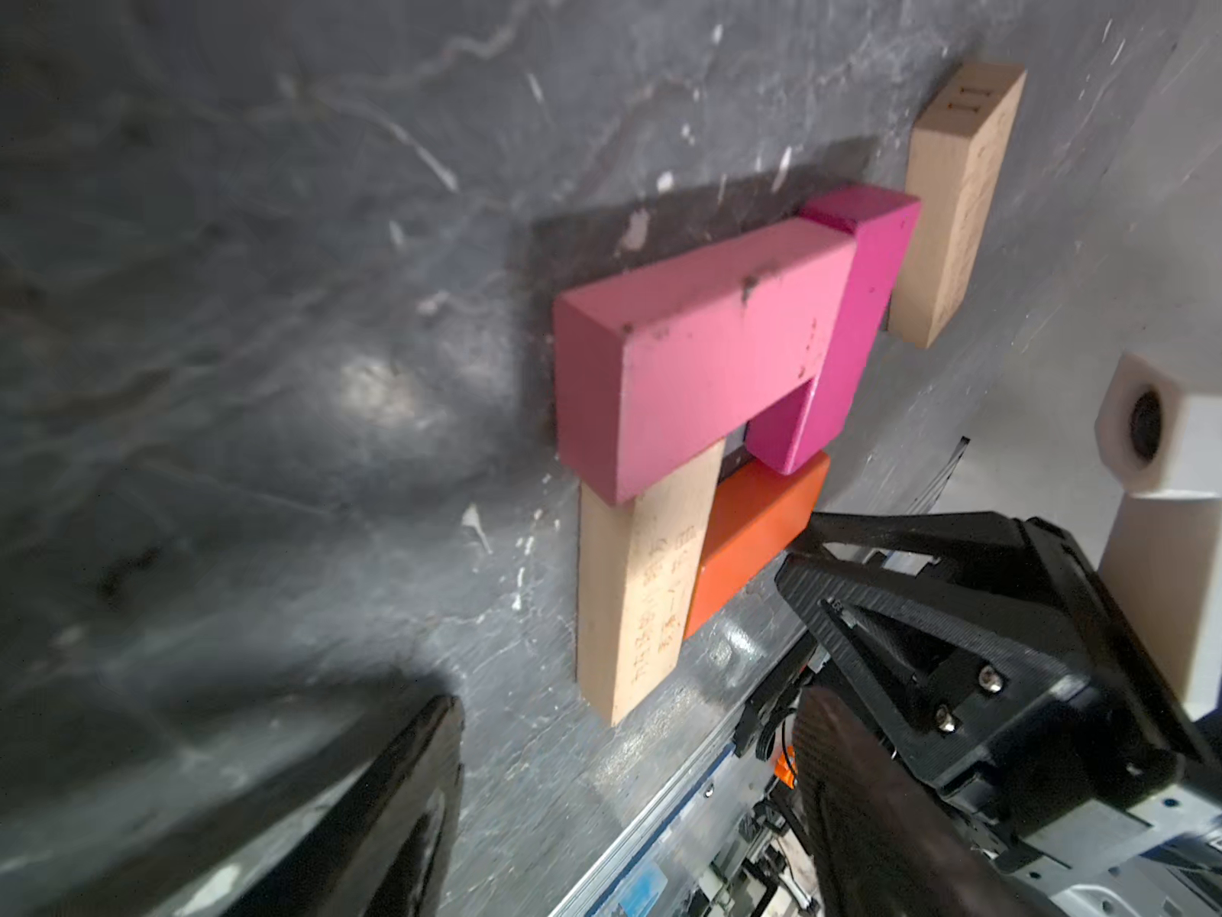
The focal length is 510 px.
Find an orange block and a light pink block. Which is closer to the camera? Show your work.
Orange block: at (764, 501), depth ≈ 13.2 cm
Light pink block: at (682, 341), depth ≈ 7.1 cm
Comparison: 7.1 < 13.2
Answer: light pink block
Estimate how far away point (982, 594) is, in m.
0.150
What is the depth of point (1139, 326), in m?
0.443
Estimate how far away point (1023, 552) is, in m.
0.176
